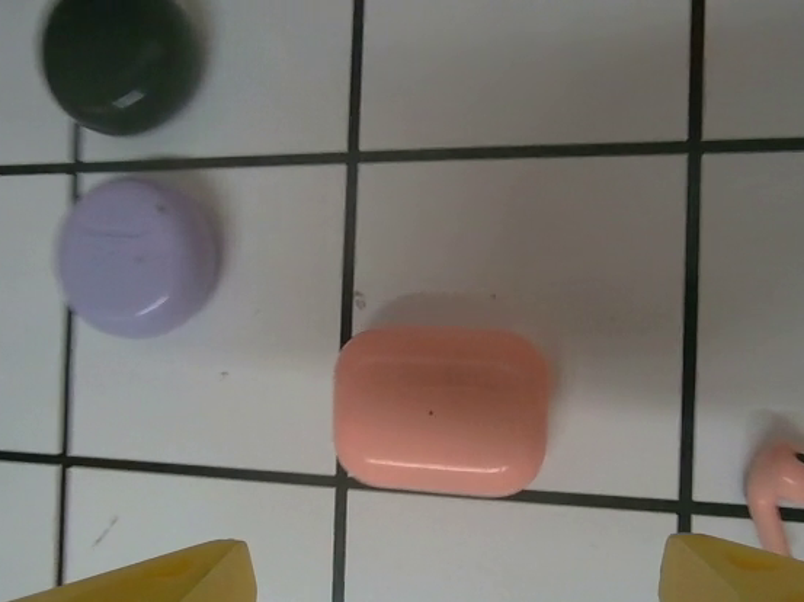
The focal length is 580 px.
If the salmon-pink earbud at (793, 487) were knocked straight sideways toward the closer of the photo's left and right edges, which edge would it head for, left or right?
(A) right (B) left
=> (A)
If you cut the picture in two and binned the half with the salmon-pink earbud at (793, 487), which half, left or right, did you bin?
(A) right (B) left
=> (A)
